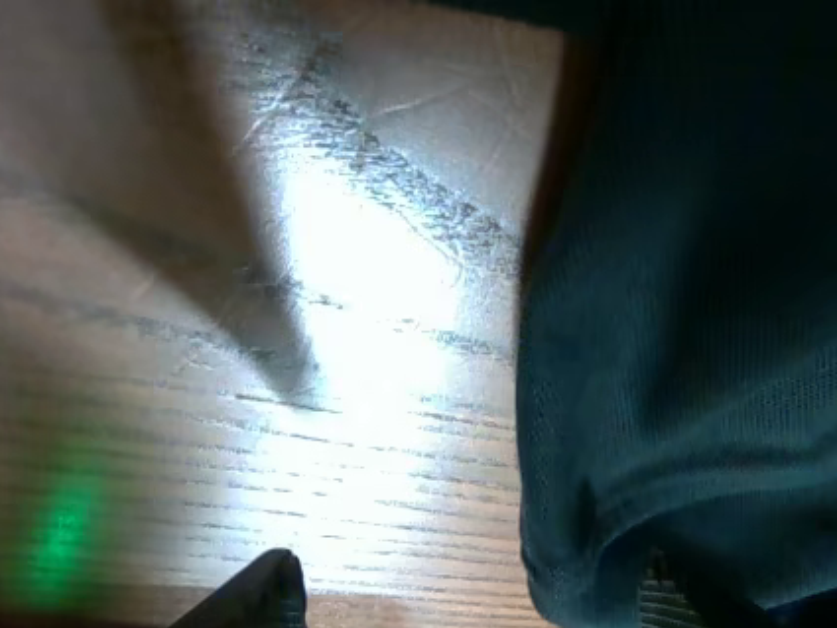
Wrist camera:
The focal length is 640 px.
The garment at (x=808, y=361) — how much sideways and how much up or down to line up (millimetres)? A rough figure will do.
52 mm to the right; 29 mm up.

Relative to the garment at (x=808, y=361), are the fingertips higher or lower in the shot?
Lower.

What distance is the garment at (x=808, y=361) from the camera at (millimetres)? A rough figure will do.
97 mm.

